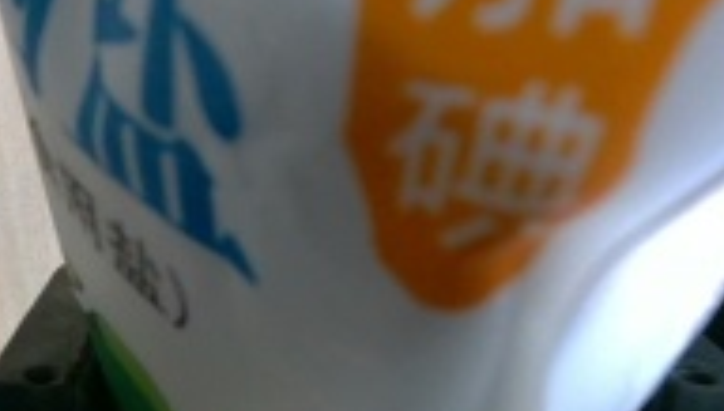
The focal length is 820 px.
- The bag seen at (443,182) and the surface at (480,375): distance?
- 0.015 m
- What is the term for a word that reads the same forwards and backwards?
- A palindrome
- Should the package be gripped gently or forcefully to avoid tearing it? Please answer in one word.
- Gently
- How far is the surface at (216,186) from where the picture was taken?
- 0.049 m
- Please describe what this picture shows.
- The picture shows a blurry close-up of a white package printed with large blue characters and an orange label bearing pale characters, with dark gripper parts visible at the lower corners.
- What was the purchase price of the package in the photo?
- The purchase price cannot be determined from the photo.
